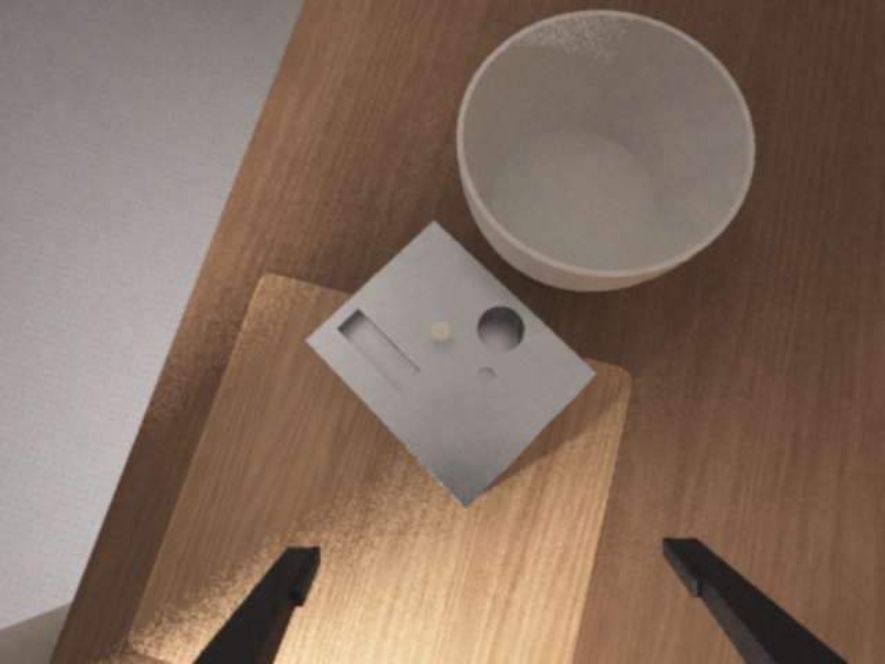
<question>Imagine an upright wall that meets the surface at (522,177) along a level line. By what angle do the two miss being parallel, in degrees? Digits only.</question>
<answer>90</answer>
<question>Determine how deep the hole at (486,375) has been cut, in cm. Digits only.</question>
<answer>0.5</answer>
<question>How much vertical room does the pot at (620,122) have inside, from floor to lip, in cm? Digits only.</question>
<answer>8.9</answer>
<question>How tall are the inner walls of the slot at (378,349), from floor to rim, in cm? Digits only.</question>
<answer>1.3</answer>
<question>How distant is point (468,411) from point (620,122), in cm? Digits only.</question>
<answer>24.3</answer>
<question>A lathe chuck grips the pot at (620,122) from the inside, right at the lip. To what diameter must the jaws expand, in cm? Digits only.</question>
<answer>16.5</answer>
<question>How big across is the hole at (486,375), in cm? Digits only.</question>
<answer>1.0</answer>
